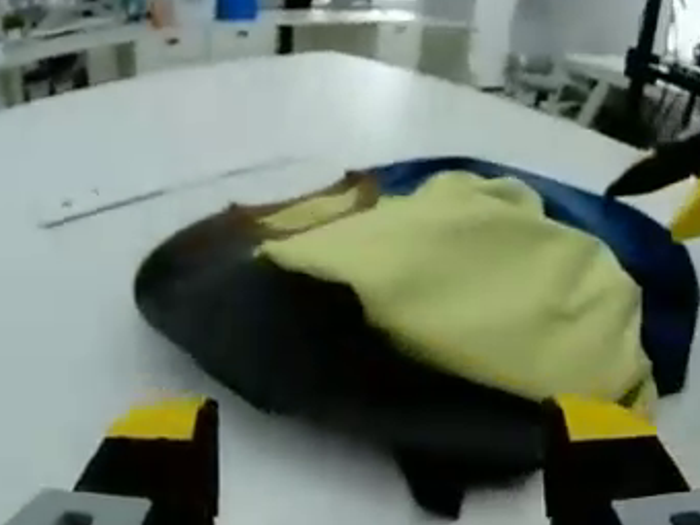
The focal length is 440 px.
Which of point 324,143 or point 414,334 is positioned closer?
point 414,334

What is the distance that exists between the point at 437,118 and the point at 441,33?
3733 millimetres

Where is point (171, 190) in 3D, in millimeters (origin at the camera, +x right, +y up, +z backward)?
(-166, 64, -378)

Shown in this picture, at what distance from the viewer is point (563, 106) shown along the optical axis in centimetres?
227.7

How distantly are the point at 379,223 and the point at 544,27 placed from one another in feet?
16.364

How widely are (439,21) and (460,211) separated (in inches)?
140.24

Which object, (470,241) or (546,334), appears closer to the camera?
(546,334)

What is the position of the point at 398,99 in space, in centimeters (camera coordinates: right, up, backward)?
(7.7, 26.3, -67.1)

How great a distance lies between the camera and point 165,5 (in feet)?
6.085

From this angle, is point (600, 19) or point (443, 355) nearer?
point (443, 355)

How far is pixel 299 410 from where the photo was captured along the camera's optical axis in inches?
7.71

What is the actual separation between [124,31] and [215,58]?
0.608 metres

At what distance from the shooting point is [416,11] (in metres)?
4.102

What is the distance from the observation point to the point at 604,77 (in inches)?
66.58

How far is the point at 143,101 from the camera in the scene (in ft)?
2.091

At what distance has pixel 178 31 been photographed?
6.169 feet

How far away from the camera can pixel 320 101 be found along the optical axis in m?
0.635

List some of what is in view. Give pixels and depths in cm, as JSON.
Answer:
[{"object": "shirt", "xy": [464, 303], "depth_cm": 17.5}]
